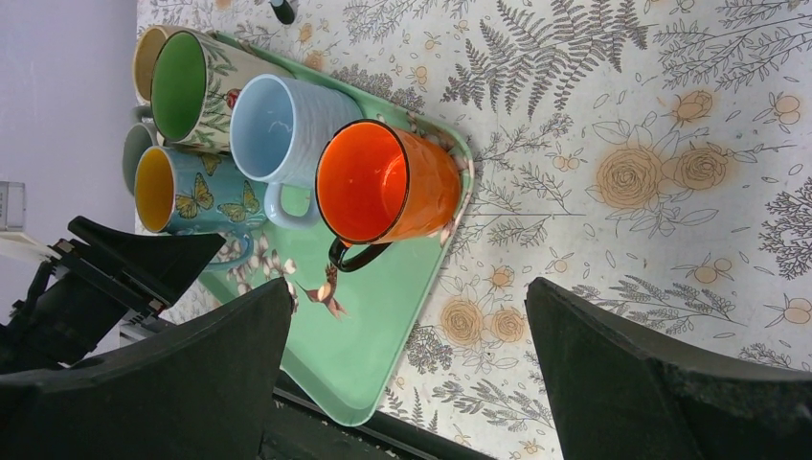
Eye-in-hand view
Would moving the gripper left take it toward the green tray at <339, 359>?
=> yes
The blue mug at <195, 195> doesn't move. Which way, right or left, does the green tray at <339, 359> need to travel in the image to reach it?
=> left
Would going 30 cm forward leave the gripper's fingertips short of the handle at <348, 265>?
=> no
